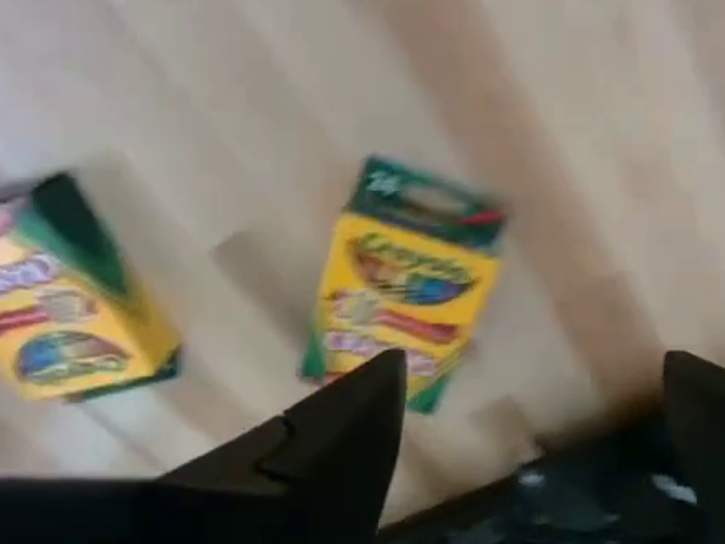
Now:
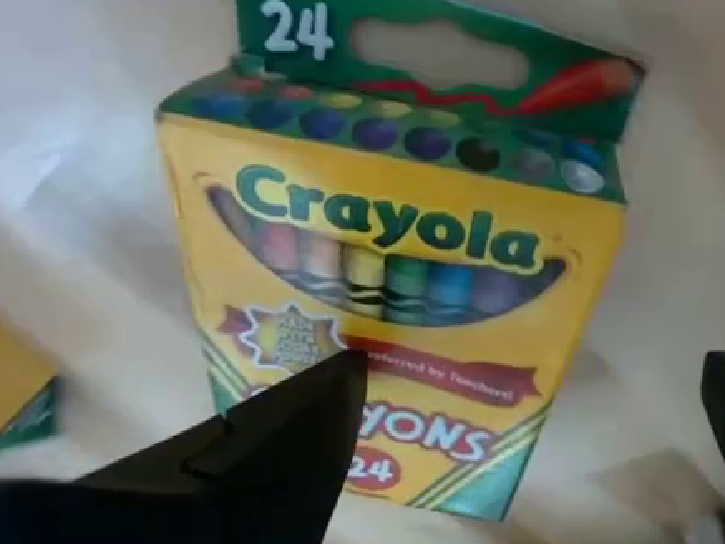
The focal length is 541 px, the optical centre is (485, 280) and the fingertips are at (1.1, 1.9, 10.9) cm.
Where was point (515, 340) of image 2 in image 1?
[451, 313]
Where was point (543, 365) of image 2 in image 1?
[461, 324]
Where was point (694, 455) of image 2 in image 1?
[521, 402]
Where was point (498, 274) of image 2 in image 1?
[451, 283]
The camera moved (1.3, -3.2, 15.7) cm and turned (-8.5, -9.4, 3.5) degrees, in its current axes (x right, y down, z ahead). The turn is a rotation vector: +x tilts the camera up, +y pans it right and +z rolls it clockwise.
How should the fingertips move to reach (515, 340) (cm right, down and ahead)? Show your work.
Match in image 1: (451, 313)
Lens distortion: small
With the camera's turn undone = (451, 313) rotated by (8.5, 9.4, -3.5) degrees = (540, 232)
Disparity in y = 232 - 340 = -108 px
Pixels from centre = 232 - 280 = -48 px
Depth = (focal length × move down - pixels from centre × move ahead) / disparity = (541 × (-3.2) - (-48) × 15.7) / (-108) = (-1731.2 - (-753.6)) / (-108) = -977.6 / (-108) = 9.1 cm
Right of the camera = (x - centre x) × depth / focal length = (515 - 485) × 9.1 / 541 = 0.5 cm
Down from the camera = (y - centre y) × depth / focal length = (340 - 280) × 9.1 / 541 = 1.0 cm
Offset = (right, down, depth) - fingertips = (0.5, 1.0, 9.1) - (1.1, 1.9, 10.9) = (-0.6, -0.9, -1.8) cm
Between the fingers? maybe
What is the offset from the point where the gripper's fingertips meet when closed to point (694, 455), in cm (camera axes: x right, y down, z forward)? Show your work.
Match in image 1: (521, 402)
Lens distortion: small
With the camera's turn undone = (521, 402) rotated by (8.5, 9.4, -3.5) degrees = (615, 317)
Disparity in y = 317 - 455 = -138 px
Pixels from centre = 317 - 280 = 37 px
Depth = (focal length × move down - pixels from centre × move ahead) / disparity = (541 × (-3.2) - 37 × 15.7) / (-138) = (-1731.2 - 580.9) / (-138) = -2312.1 / (-138) = 16.8 cm
Right of the camera = (x - centre x) × depth / focal length = (694 - 485) × 16.8 / 541 = 6.5 cm
Down from the camera = (y - centre y) × depth / focal length = (455 - 280) × 16.8 / 541 = 5.4 cm
Offset = (right, down, depth) - fingertips = (6.5, 5.4, 16.8) - (1.1, 1.9, 10.9) = (5.4, 3.5, 5.9) cm
Between the fingers? no
